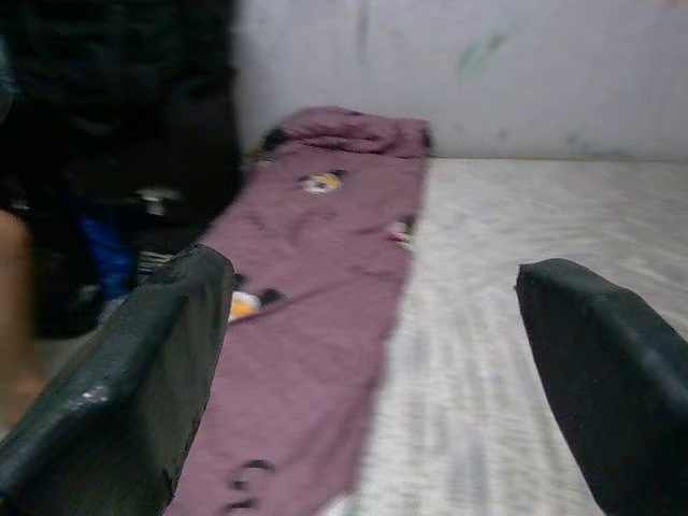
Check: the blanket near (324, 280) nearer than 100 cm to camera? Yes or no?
yes
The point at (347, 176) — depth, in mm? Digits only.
1102
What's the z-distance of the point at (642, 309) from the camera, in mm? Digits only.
71
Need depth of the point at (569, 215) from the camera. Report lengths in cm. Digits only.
94.4
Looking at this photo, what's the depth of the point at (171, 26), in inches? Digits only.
35.1
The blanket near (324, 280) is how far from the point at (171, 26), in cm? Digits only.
61.8
